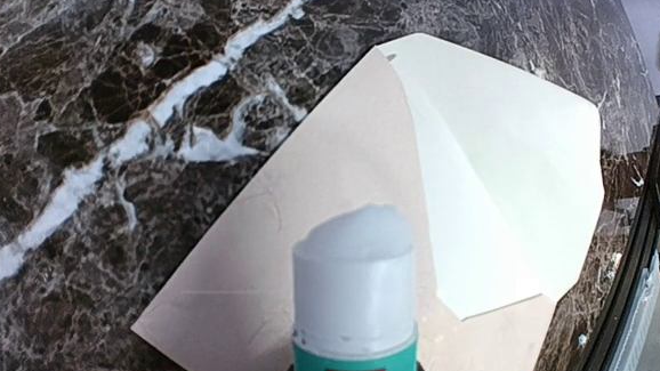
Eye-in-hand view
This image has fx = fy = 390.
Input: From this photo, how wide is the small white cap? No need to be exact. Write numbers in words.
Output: two centimetres
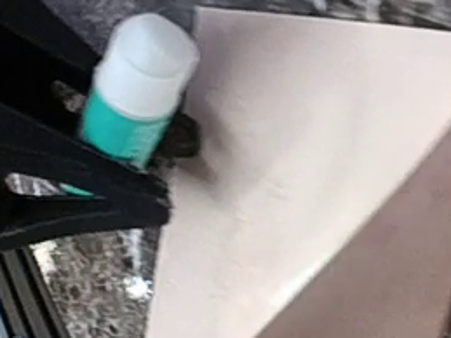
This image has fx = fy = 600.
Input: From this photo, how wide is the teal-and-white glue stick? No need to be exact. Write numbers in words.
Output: two centimetres
